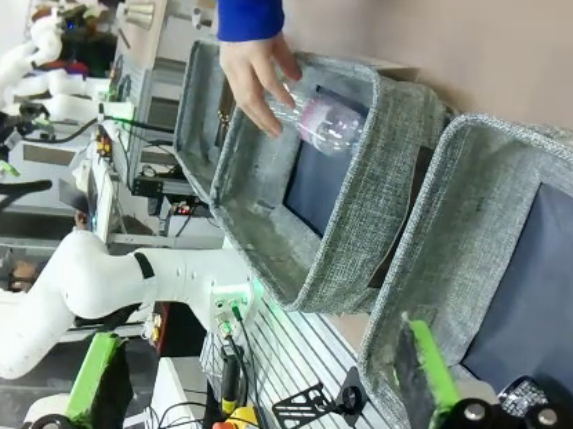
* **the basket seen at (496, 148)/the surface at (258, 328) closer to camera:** the basket seen at (496, 148)
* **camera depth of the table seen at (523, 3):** 35.4 centimeters
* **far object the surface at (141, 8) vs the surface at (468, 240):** the surface at (141, 8)
